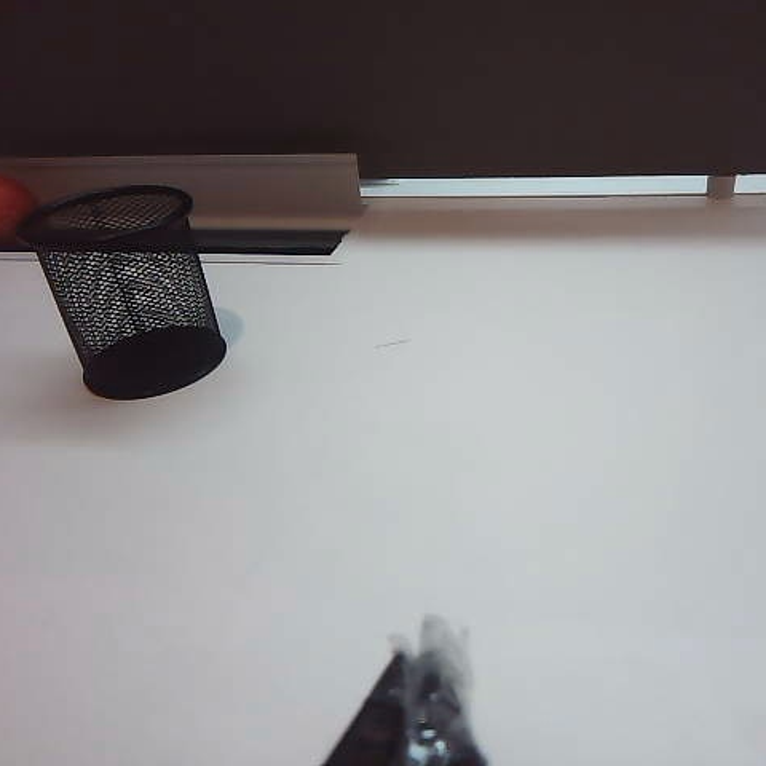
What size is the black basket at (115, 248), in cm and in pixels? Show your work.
Physical span ≈ 12.8 cm
Edge pixels: (99, 192), (147, 396)
Span in the image = √((147 - 99)² + (396 - 192)²) = 210 px
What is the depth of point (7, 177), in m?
0.66
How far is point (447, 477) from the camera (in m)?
0.35
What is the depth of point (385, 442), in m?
0.38
